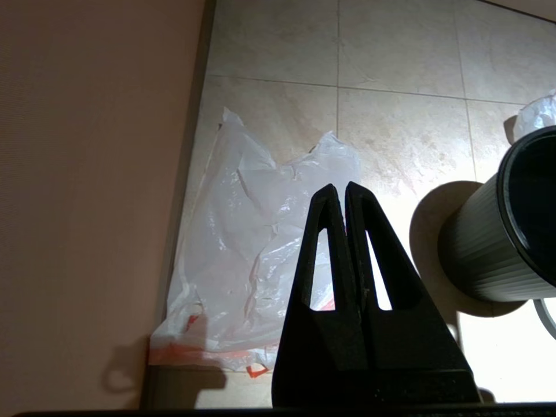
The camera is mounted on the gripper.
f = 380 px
bin in view: True
